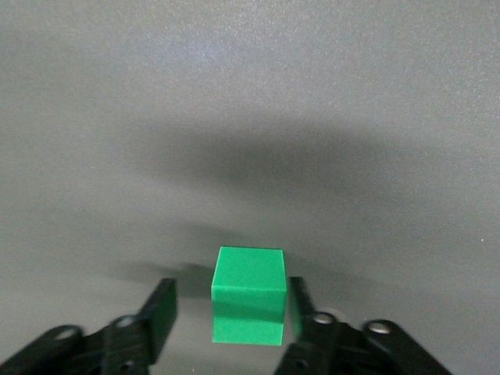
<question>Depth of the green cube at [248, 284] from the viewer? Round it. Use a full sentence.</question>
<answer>Looking through the camera, the green cube at [248, 284] is about 14 cm away.</answer>
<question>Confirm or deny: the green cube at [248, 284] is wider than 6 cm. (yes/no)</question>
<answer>No</answer>
